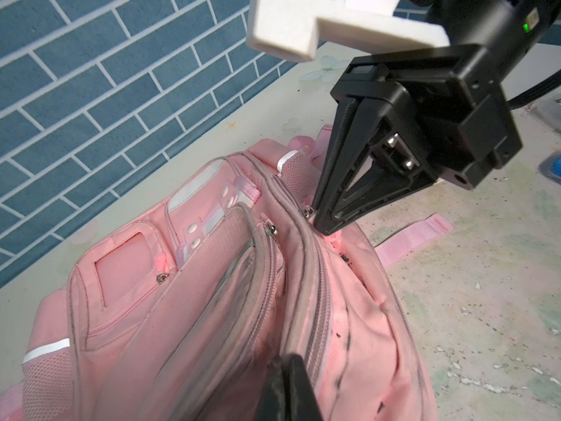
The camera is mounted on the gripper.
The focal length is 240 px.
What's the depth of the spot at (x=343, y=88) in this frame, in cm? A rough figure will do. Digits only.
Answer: 16
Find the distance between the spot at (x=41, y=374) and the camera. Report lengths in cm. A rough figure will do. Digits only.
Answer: 24
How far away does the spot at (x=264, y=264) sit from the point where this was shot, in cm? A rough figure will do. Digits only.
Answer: 14
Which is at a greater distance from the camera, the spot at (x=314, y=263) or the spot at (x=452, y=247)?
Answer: spot at (x=452, y=247)
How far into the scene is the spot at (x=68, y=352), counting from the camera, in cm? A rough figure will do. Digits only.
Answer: 26
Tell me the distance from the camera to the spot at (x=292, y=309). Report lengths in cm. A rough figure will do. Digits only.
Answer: 11
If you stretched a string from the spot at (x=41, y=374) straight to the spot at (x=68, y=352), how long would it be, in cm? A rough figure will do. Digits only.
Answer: 3
